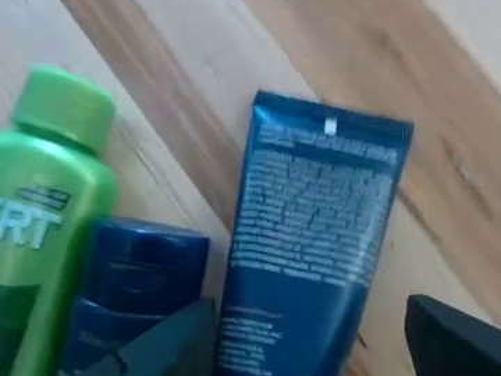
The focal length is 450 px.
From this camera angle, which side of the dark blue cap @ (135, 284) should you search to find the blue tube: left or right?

right

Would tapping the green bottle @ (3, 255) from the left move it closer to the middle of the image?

yes

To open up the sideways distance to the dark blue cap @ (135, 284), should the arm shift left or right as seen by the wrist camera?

right

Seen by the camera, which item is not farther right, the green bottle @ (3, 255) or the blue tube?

the green bottle

